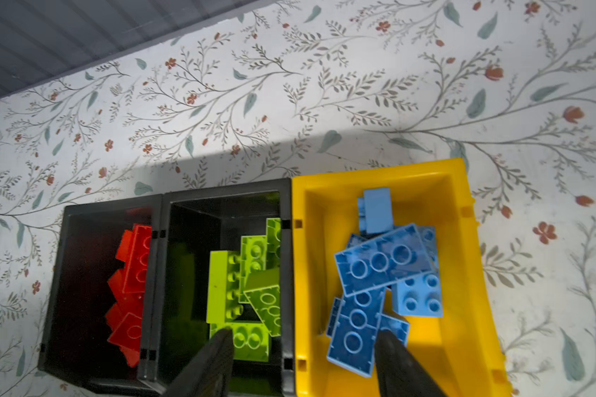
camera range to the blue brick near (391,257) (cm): 17.3
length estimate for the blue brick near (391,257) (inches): 2.5
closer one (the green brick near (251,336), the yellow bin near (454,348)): yellow bin
